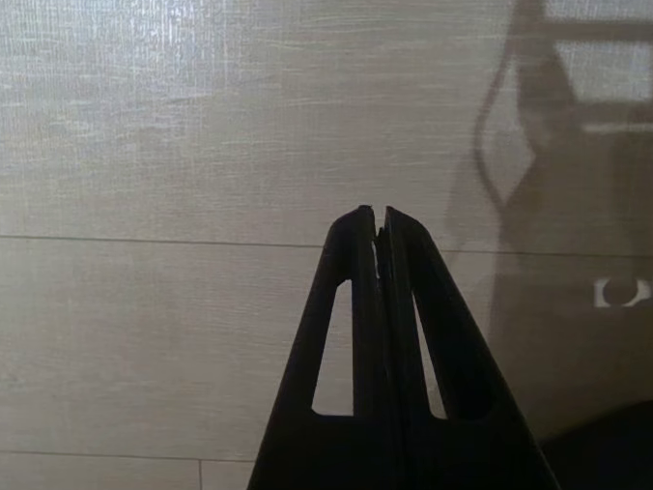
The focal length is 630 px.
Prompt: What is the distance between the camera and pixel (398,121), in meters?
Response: 0.451 m

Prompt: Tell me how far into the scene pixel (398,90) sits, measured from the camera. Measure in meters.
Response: 0.445 m

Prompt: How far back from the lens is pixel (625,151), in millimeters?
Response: 456 mm

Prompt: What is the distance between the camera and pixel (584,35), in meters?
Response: 0.432 m

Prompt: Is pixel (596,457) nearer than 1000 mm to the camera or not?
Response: Yes

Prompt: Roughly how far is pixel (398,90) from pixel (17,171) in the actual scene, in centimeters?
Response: 28.6 cm

